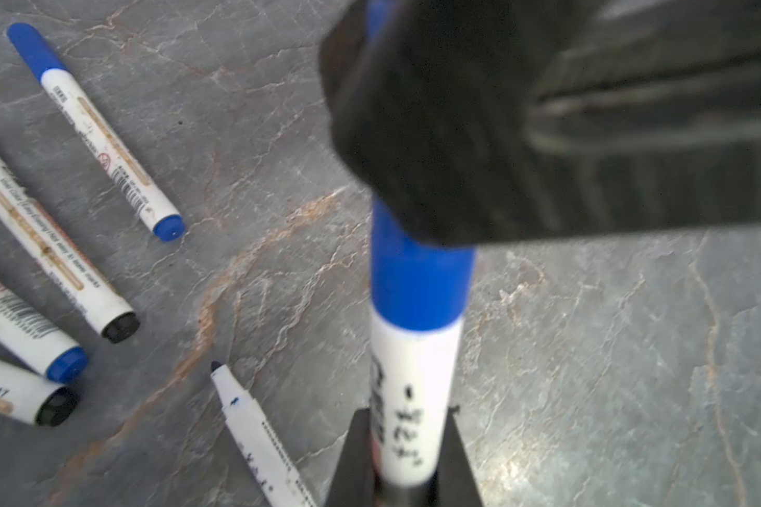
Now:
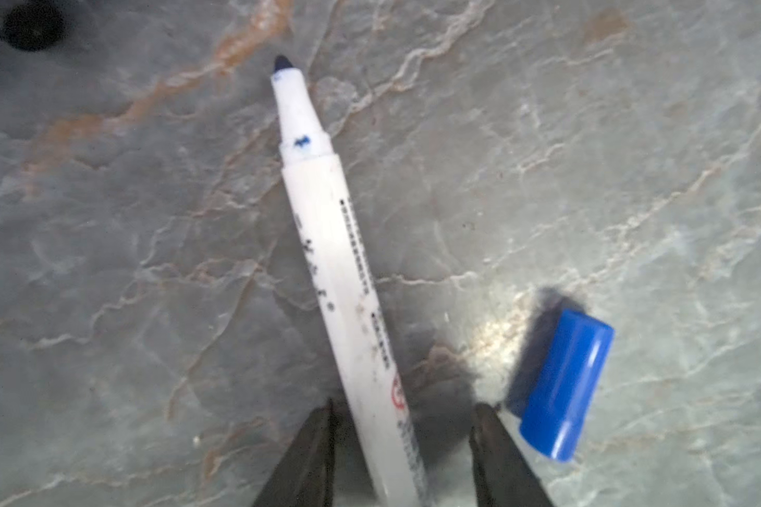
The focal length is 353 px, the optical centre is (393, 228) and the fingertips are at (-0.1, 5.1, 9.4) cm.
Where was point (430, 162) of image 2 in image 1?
[306, 378]
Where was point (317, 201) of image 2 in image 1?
[249, 428]
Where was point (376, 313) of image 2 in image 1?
[299, 480]
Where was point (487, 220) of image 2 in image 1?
[346, 395]
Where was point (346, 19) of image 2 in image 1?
[243, 327]
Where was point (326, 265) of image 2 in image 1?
[262, 463]
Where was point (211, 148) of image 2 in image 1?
[178, 428]
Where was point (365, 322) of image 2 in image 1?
[293, 487]
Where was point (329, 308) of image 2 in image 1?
[270, 489]
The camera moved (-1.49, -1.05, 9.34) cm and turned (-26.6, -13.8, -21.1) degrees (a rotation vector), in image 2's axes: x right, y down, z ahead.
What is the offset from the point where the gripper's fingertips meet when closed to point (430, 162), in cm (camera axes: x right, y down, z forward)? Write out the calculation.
In image 1: (306, 378)
Lens distortion: small, but non-square pixels can throw off triangulation
Depth ≈ 9.1 cm
Right of the camera = (x − centre x) × depth ÷ focal length = (430 − 393) × 9.1 ÷ 353 = 1.0 cm
Down from the camera = (y − centre y) × depth ÷ focal length = (162 − 228) × 9.1 ÷ 353 = -1.7 cm
From the fingertips = (right, down, depth) − fingertips = (1.0, -1.7, 9.1) − (-0.1, 5.1, 9.4) = (1.1, -6.8, -0.3) cm
Between the fingers? no
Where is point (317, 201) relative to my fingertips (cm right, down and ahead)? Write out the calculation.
In image 1: (249, 428)
Lens distortion: small
Corrected for the turn = (249, 428) rotated by (26.6, 13.8, 21.1) degrees = (326, 204)
Shift in x = 326 − 317 = 9 px, too small to triangulate
Depth ≈ 7.8 cm
Right of the camera = (x − centre x) × depth ÷ focal length = (317 − 393) × 7.8 ÷ 353 = -1.7 cm
Down from the camera = (y − centre y) × depth ÷ focal length = (201 − 228) × 7.8 ÷ 353 = -0.6 cm
From the fingertips = (right, down, depth) − fingertips = (-1.7, -0.6, 7.8) − (-0.1, 5.1, 9.4) = (-1.6, -5.7, -1.6) cm
Between the fingers? no
